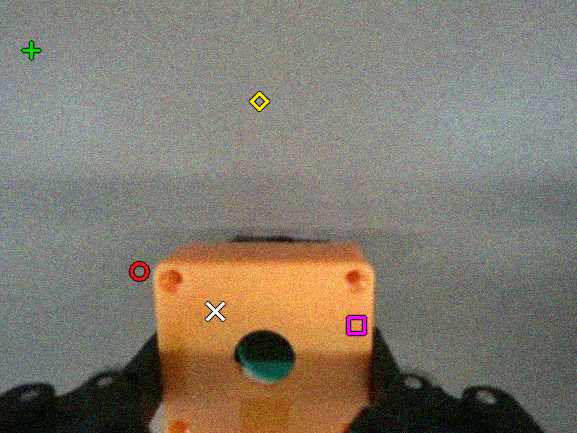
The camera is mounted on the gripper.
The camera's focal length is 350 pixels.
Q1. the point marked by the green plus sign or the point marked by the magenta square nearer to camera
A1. the point marked by the magenta square

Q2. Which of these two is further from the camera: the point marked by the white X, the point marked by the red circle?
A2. the point marked by the red circle

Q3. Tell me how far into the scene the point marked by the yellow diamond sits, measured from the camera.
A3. 22.0 cm

